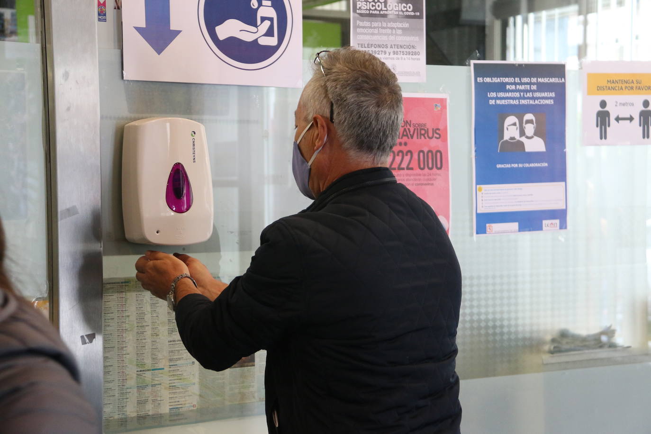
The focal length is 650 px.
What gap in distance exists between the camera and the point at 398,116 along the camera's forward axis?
4.44 ft

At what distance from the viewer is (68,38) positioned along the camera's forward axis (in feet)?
5.30

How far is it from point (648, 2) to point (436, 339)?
1.60 metres

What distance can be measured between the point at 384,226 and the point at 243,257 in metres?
0.70

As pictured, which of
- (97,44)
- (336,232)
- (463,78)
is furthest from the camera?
(463,78)

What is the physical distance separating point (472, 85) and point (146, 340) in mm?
1223

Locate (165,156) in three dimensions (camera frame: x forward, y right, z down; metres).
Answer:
(1.65, -0.40, -0.15)

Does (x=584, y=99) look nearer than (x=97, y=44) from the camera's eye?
No

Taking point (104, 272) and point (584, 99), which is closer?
point (104, 272)

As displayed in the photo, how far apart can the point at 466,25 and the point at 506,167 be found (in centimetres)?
46

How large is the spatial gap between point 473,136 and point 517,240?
37cm

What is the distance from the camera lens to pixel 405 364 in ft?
4.11

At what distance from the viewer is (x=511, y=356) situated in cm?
213

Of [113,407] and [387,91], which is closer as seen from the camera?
[387,91]

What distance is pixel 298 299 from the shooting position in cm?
118

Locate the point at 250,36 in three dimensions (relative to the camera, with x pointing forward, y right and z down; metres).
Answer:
(1.78, -0.20, -0.49)

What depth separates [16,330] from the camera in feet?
1.95

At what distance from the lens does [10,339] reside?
1.91 ft

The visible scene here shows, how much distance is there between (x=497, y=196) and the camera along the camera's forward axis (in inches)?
81.5

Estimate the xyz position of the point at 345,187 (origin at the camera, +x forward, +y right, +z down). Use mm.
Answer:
(1290, 40, -58)

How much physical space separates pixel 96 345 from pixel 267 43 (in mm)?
921

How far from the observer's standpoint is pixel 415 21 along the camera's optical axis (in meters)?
1.96

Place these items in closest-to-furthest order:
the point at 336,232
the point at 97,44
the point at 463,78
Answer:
the point at 336,232 < the point at 97,44 < the point at 463,78
